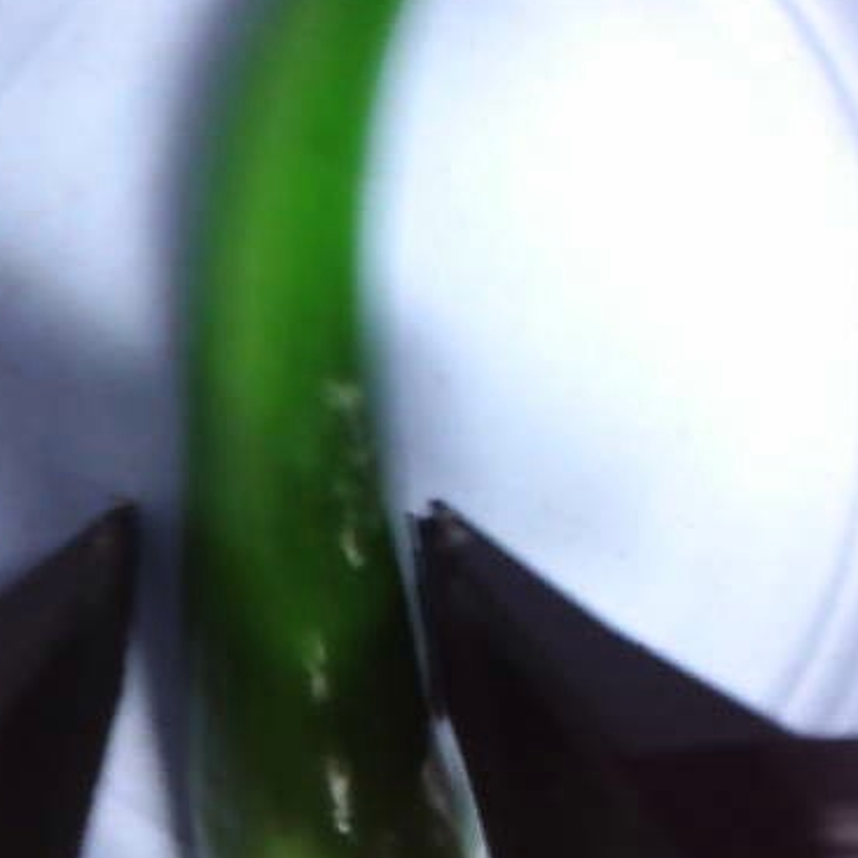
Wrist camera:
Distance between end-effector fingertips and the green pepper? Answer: 1.1 inches
